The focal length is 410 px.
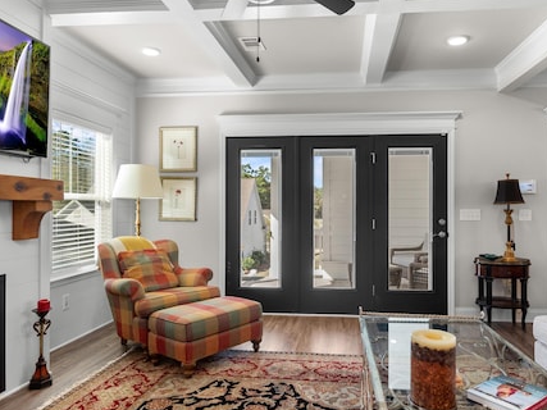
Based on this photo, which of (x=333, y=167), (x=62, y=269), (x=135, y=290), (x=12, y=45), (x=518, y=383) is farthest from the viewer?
(x=333, y=167)

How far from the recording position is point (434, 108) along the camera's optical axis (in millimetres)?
4111

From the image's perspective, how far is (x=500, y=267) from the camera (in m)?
3.68

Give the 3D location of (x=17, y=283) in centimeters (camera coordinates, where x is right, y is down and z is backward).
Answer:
(-160, 50, -270)

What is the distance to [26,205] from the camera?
264 cm

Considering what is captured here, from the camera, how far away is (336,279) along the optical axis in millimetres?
4306

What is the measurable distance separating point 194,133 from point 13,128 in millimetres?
2134

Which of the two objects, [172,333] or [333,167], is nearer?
[172,333]

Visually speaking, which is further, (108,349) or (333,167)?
(333,167)

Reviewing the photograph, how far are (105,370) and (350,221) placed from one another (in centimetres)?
260

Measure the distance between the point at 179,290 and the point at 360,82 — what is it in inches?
107

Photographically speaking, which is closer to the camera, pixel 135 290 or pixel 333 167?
pixel 135 290

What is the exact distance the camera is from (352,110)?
4.28 metres

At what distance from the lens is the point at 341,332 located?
3728mm

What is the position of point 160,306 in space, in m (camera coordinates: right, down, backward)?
(-0.82, 0.75, -3.07)

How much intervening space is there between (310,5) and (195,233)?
274cm

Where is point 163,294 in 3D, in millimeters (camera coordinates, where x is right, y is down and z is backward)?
(-854, 700, -3273)

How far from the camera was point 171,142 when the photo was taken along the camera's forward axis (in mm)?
4611

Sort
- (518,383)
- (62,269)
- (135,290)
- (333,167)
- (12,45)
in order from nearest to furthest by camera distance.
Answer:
(518,383) → (12,45) → (135,290) → (62,269) → (333,167)

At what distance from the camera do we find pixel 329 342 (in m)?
3.43

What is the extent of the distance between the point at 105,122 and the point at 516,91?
413cm

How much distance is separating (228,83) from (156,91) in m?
0.82

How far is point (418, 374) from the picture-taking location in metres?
1.43
